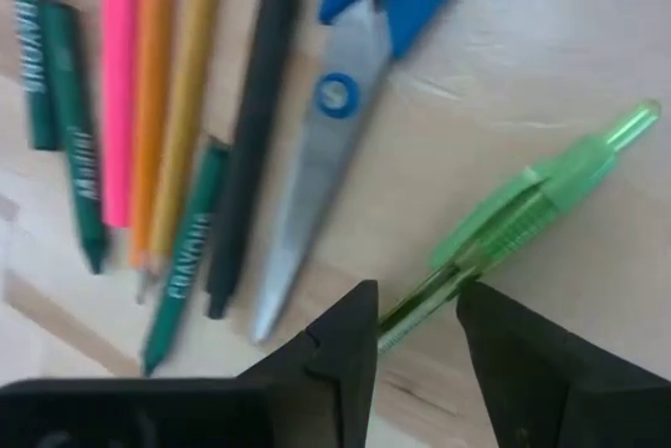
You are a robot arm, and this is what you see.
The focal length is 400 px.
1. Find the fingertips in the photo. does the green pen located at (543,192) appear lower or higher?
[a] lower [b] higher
b
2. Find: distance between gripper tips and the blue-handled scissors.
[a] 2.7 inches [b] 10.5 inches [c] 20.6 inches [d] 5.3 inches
a
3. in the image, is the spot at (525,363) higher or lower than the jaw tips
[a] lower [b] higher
a
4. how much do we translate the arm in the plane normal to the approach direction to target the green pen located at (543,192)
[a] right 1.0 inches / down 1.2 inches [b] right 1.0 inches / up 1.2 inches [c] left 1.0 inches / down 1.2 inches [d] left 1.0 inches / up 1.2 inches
b
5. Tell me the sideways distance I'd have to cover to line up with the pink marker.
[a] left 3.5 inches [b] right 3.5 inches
a
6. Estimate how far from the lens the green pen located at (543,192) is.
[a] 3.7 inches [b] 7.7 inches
a
